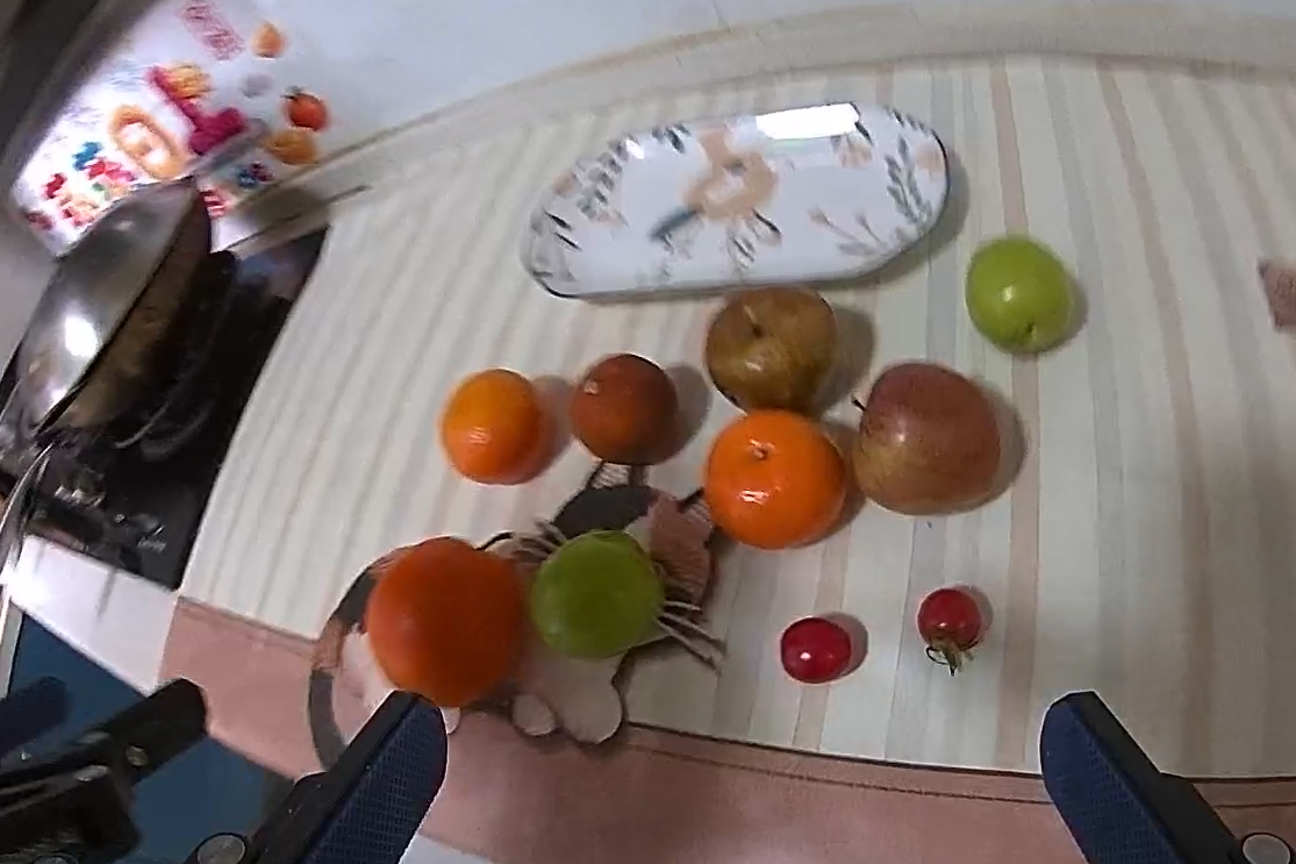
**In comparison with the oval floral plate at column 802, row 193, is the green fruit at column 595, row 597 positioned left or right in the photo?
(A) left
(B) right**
A

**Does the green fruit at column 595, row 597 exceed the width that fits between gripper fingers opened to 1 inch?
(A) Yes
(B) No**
A

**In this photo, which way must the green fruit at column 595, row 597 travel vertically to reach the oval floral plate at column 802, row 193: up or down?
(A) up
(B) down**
A

